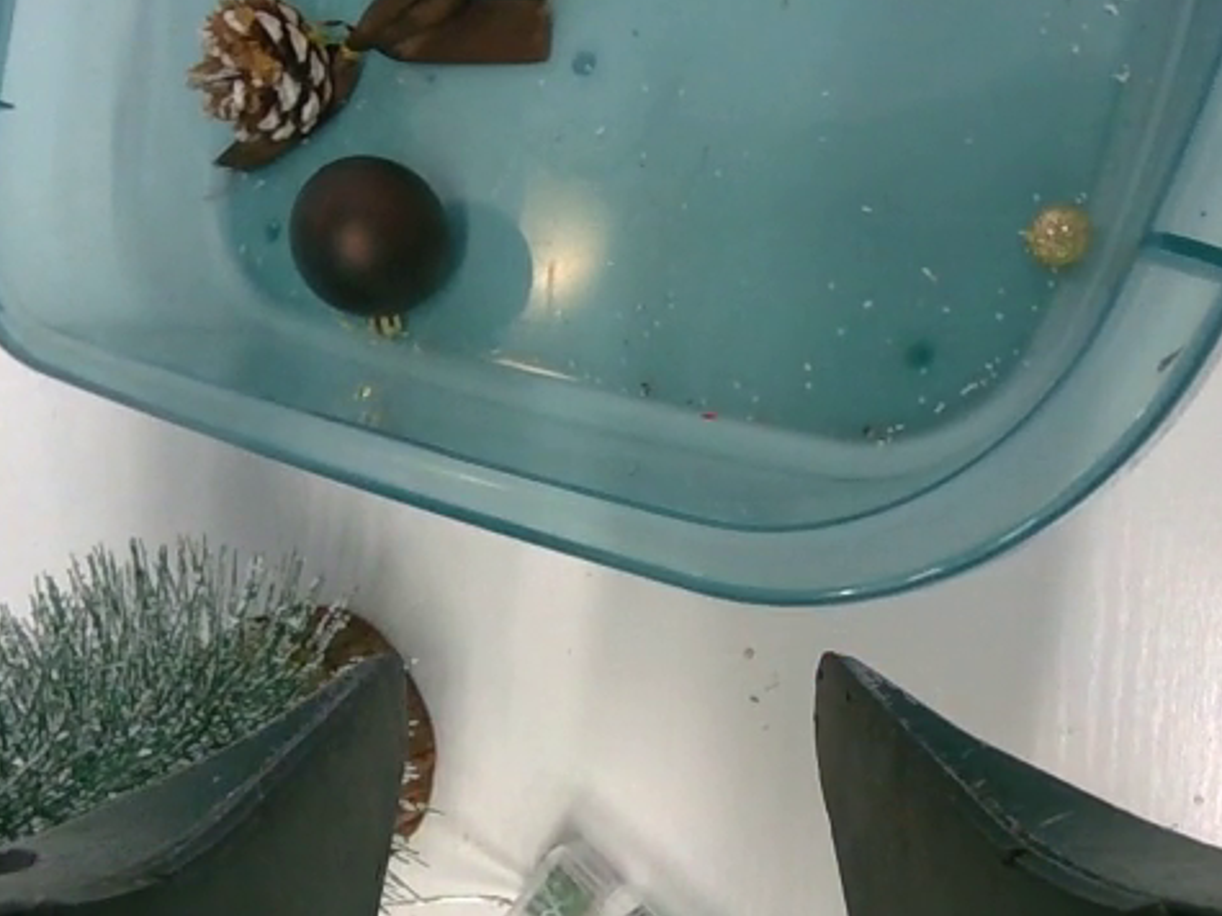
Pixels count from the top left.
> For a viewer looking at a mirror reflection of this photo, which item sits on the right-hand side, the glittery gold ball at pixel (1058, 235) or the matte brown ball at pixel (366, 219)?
The matte brown ball.
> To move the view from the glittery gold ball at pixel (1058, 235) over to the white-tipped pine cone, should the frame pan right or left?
Left.
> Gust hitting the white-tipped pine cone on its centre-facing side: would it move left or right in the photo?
Left.
